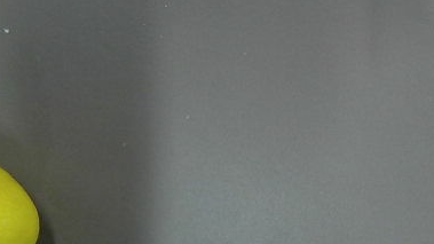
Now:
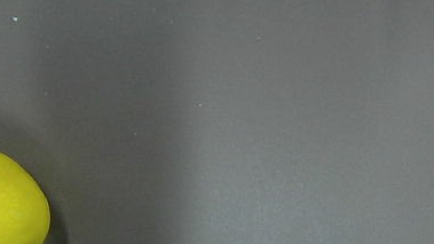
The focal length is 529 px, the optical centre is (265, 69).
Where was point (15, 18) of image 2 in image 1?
[6, 30]
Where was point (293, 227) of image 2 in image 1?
[275, 234]
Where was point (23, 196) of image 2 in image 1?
[14, 205]
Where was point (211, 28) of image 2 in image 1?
[199, 42]
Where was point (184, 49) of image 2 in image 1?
[173, 63]
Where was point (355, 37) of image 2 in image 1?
[336, 53]
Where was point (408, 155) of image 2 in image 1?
[384, 166]
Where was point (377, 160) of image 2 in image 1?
[355, 171]
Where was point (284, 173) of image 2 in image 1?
[267, 183]
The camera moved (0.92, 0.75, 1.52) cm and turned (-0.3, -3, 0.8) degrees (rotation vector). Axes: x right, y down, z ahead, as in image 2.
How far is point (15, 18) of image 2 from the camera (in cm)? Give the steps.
In image 1: (6, 30)
Lens distortion: small
Without the rotation = (6, 30) rotated by (0.3, 3, -0.8) degrees = (39, 32)
Disparity in x = 39 − 15 = 24 px
Pixels from centre = 39 − 265 = -226 px
Depth = (focal length × move right − pixels from centre × move ahead) / disparity = (529 × 0.92 − (-226) × 1.52) / 24 = (486.68 − (-343.52)) / 24 = 830.2 / 24 = 34.6 cm
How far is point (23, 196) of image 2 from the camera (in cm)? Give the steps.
In image 1: (14, 205)
Lens distortion: small
Without the rotation = (14, 205) rotated by (0.3, 3, -0.8) degrees = (49, 202)
Disparity in x = 49 − 23 = 26 px
Pixels from centre = 49 − 265 = -216 px
Depth = (focal length × move right − pixels from centre × move ahead) / disparity = (529 × 0.92 − (-216) × 1.52) / 26 = (486.68 − (-328.32)) / 26 = 815 / 26 = 31.3 cm
